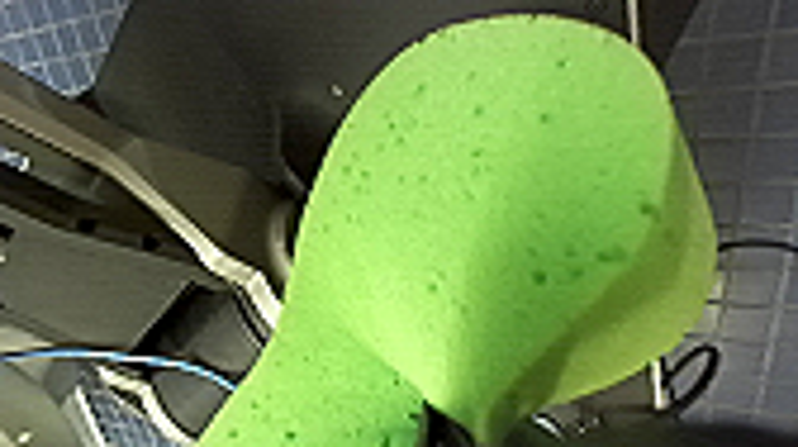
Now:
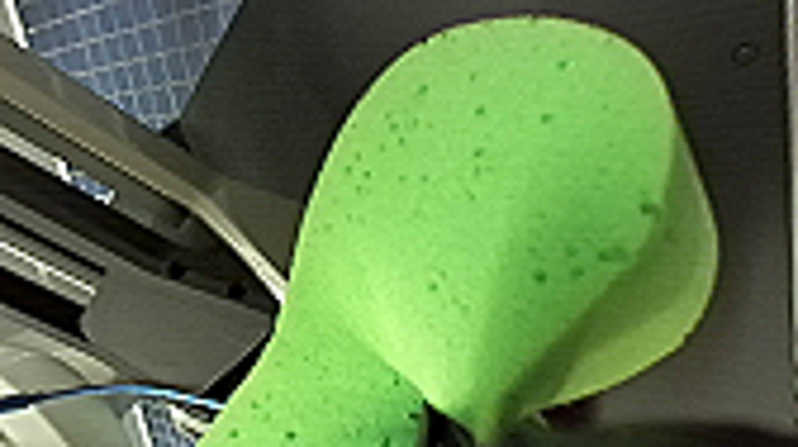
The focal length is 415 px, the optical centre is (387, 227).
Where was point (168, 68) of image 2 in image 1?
[80, 34]
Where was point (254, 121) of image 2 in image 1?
[172, 85]
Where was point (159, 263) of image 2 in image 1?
[68, 220]
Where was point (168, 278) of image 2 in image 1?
[78, 232]
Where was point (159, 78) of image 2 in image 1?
[69, 44]
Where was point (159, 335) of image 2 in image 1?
[77, 293]
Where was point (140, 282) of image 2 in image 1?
[50, 239]
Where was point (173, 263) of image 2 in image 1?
[81, 218]
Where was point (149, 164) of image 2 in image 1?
[51, 122]
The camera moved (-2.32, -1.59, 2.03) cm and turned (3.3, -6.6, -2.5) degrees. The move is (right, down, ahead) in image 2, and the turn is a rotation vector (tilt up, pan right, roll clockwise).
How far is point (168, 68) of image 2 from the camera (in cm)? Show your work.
Match in image 1: (80, 34)
Lens distortion: small
Corrected for the turn = (80, 34) rotated by (-3.3, 6.6, 2.5) degrees = (162, 64)
Parallax in x = 162 - 168 = -6 px, too small to triangulate
Estimated depth ≈ 75.9 cm
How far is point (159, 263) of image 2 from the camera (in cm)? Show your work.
Match in image 1: (68, 220)
Lens distortion: small
Corrected for the turn = (68, 220) rotated by (-3.3, 6.6, 2.5) degrees = (138, 232)
Parallax in y = 232 - 263 = -31 px
Pixels from centre = 232 - 227 = 5 px
Depth = (focal length × move down - pixels from centre × move ahead) / parallax = (415 × (-1.59) - 5 × 2.03) / (-31) = (-659.85 - 10.15) / (-31) = -670 / (-31) = 21.6 cm
